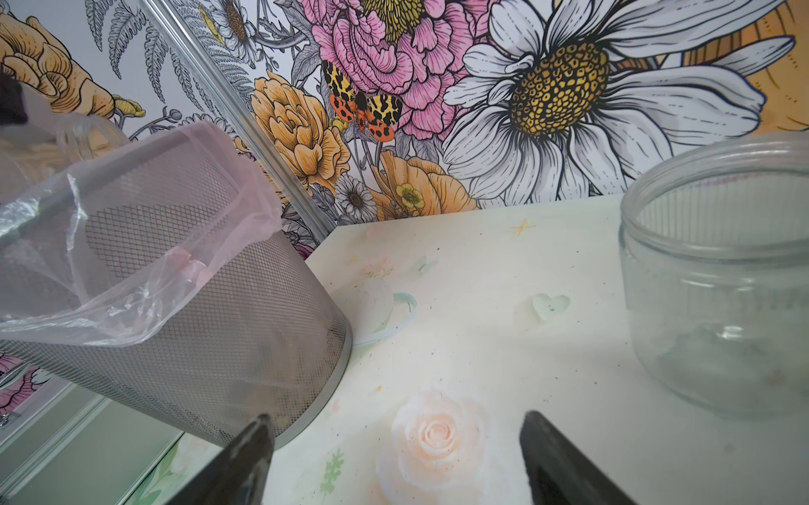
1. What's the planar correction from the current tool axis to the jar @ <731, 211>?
Move 16.6 cm right and 4.7 cm up to align with the jar @ <731, 211>.
